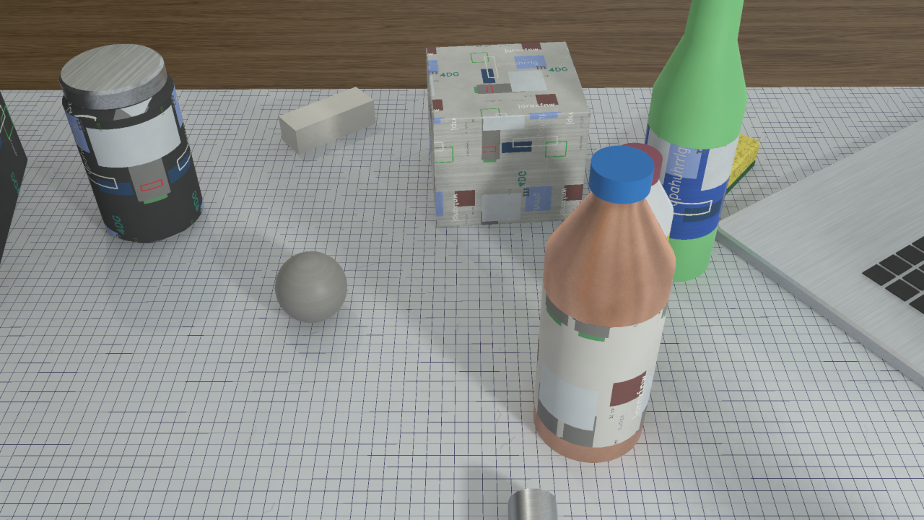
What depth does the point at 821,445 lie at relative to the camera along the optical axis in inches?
20.88

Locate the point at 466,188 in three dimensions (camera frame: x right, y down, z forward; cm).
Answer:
(0.4, -5.4, 66.4)

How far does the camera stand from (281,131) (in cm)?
77.6

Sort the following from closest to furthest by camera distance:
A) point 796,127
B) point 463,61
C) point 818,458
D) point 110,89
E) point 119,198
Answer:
point 818,458 < point 110,89 < point 119,198 < point 463,61 < point 796,127

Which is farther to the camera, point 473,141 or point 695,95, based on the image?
point 473,141

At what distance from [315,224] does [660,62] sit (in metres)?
2.084

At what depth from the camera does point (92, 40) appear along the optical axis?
106.60 inches

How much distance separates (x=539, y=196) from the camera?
0.675m

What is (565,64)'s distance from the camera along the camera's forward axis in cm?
68.1

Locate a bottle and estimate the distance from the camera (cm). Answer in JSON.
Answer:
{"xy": [602, 313], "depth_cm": 44.1}

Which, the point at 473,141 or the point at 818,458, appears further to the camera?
the point at 473,141

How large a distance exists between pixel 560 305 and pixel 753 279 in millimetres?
246

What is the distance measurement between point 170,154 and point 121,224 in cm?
6.9

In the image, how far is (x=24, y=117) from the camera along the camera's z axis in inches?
31.99

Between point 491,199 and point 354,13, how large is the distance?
231.2 centimetres

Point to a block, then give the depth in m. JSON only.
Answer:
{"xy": [327, 120], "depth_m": 0.764}

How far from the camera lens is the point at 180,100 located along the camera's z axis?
83.3 centimetres

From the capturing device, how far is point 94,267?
0.656 m

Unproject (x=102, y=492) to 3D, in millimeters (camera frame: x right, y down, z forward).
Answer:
(-207, 134, 509)
